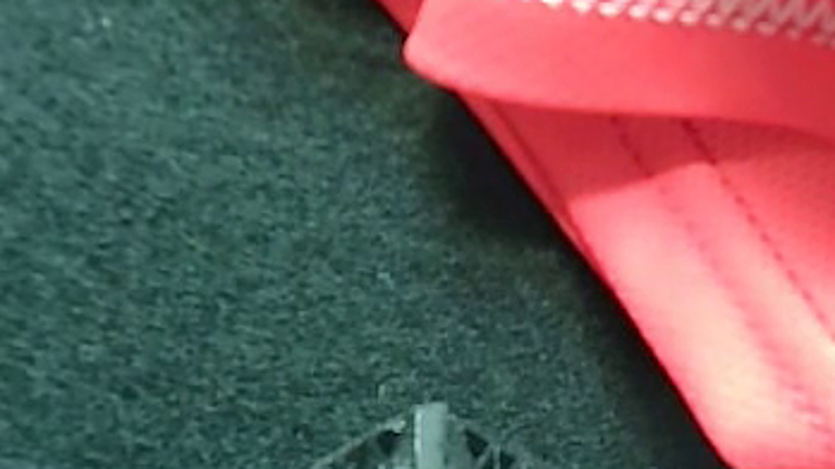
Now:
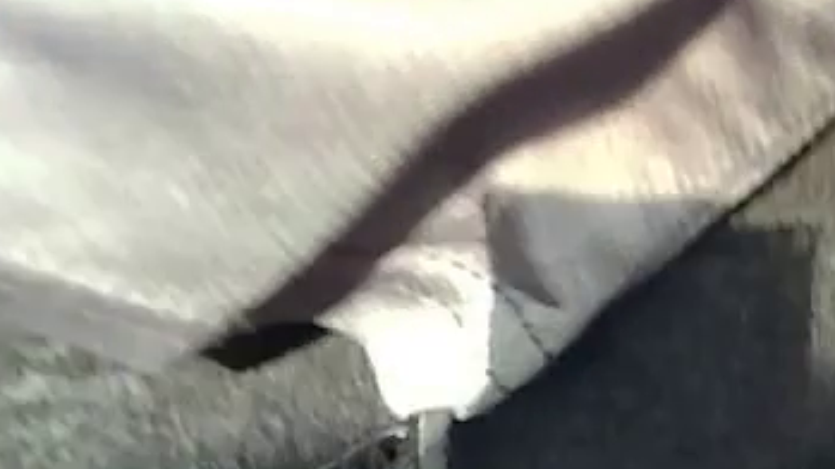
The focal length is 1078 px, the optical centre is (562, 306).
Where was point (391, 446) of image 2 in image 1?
on the gripper
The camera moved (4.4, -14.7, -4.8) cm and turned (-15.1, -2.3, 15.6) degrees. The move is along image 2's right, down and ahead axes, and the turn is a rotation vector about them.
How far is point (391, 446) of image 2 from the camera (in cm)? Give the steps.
Match in image 1: it moves with the camera, so can't triangulate
Estimated depth ≈ 13.0 cm
